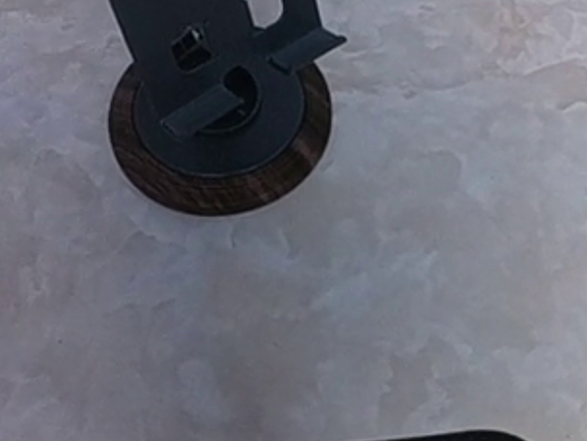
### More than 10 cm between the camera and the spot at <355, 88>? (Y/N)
Y

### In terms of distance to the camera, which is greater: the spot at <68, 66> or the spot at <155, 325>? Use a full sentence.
Depth comparison of the spot at <68, 66> and the spot at <155, 325>: the farther is the spot at <68, 66>.

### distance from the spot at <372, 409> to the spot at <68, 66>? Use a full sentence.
Between the spot at <372, 409> and the spot at <68, 66>, the distance is 19.8 cm.

